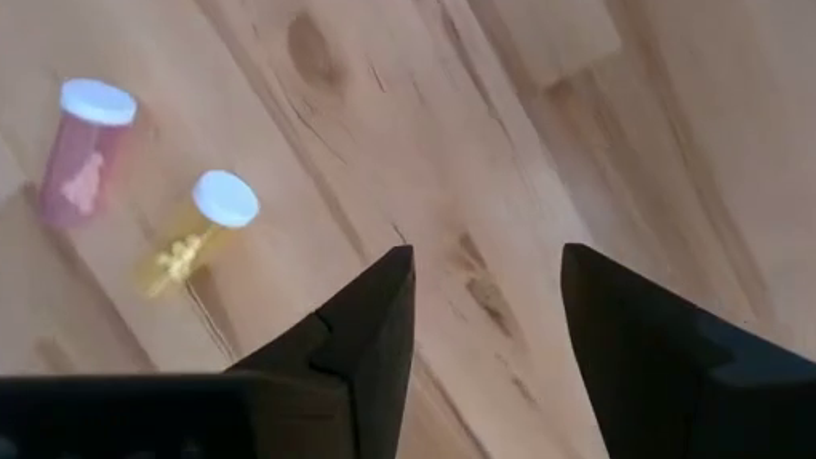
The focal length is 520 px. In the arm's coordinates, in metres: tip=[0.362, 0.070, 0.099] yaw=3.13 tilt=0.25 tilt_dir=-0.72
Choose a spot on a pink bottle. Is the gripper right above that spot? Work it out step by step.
Pink bottle: pixel (82, 152)
Going straight down, the gripper lands at: (522, 171)
Gap right in the image ≈ -0.194 m
Gap up in the image ≈ 0.004 m
Image right, in the arm's axes = (cos(yaw), sin(yaw)) = (cos(3.13), sin(3.13)) = (-1.000, 0.012)
Image up, in the arm's axes = (-sin(yaw), cos(yaw)) = (-0.012, -1.000)
Move = gap right × image right + gap up × image up = -0.194 × (-1.000, 0.012) + 0.004 × (-0.012, -1.000) = (0.194, -0.006) m
New position = tip + move = (0.362, 0.070) + (0.194, -0.006) = (0.556, 0.064) m
Length of the move = √(0.194² + (-0.006)²) = 0.194 m
Lined up (within 0.02 m)? 0.194 ≥ 0.02, so no
